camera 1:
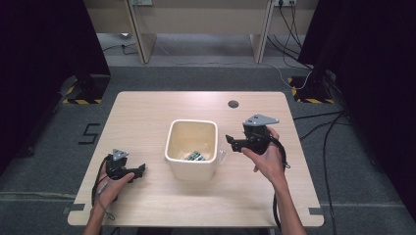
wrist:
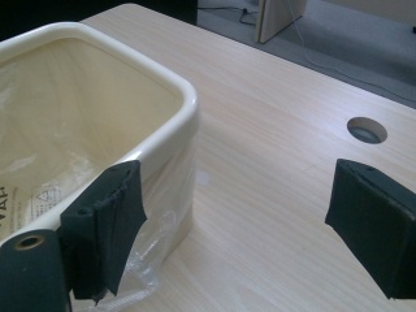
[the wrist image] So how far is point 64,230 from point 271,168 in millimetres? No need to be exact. 277 millimetres
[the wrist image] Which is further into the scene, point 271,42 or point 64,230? point 271,42
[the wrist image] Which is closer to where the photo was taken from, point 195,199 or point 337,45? point 195,199
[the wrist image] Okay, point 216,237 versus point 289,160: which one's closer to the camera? point 216,237
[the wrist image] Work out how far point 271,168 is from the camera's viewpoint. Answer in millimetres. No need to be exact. 321 millimetres
